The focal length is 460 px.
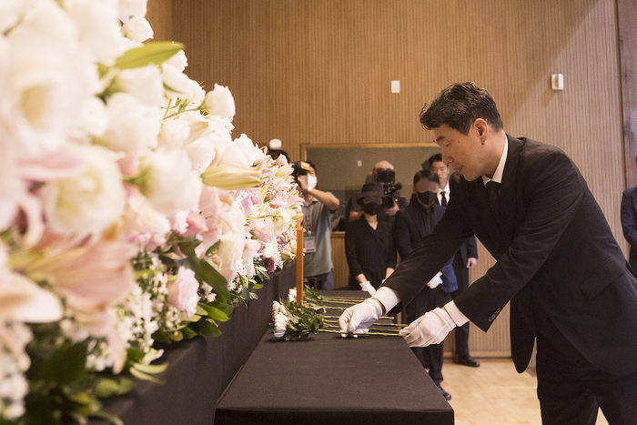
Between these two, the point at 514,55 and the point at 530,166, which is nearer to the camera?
the point at 530,166

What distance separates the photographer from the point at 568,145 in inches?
167

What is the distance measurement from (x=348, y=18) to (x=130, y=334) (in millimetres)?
4260

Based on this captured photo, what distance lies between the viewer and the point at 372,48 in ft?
13.9

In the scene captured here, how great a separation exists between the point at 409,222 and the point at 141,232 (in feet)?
10.4

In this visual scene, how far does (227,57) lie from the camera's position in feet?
14.0

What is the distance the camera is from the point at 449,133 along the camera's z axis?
5.00ft

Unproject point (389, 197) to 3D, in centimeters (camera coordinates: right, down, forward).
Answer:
(56, -12, 367)

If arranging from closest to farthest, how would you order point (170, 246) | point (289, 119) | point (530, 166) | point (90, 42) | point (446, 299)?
point (90, 42) → point (170, 246) → point (530, 166) → point (446, 299) → point (289, 119)

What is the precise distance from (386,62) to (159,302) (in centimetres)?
403

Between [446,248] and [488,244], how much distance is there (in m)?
0.16

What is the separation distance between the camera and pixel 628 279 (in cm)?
144

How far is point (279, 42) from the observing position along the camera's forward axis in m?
4.25

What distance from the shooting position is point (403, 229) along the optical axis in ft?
11.6

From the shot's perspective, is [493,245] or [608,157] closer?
[493,245]

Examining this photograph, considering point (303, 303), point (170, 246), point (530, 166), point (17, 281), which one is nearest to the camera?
point (17, 281)

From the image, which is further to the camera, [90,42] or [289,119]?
[289,119]

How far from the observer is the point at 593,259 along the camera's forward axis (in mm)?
1431

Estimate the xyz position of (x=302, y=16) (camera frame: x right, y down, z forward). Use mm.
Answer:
(-147, -1801, 4250)

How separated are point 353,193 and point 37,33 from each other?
12.7 feet

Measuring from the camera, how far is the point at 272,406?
0.86 metres

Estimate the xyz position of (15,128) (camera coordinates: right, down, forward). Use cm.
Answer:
(-19, -5, 29)

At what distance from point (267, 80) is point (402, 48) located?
1.27 m
